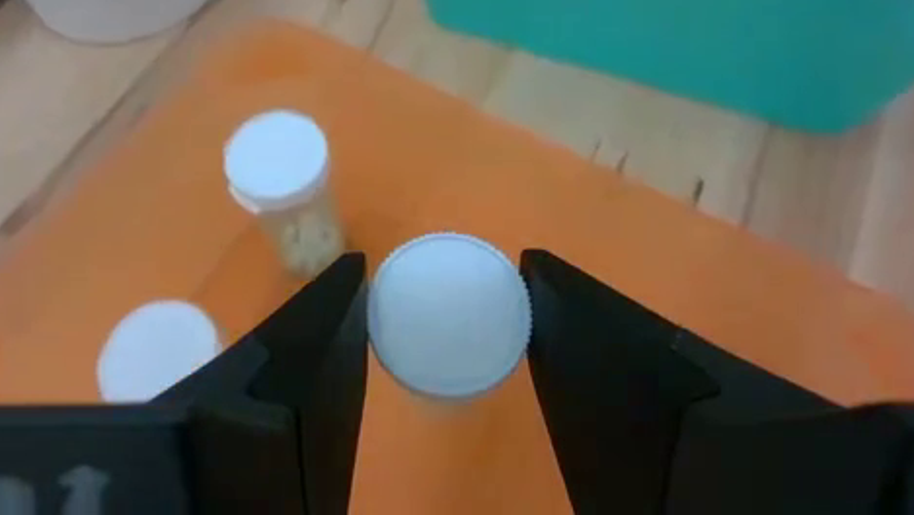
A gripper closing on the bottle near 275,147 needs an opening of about 2.2 cm.
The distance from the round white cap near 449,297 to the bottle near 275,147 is 7.9 cm.
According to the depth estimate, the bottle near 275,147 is 16.1 cm from the camera.
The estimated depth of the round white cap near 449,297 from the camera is 9.6 cm.
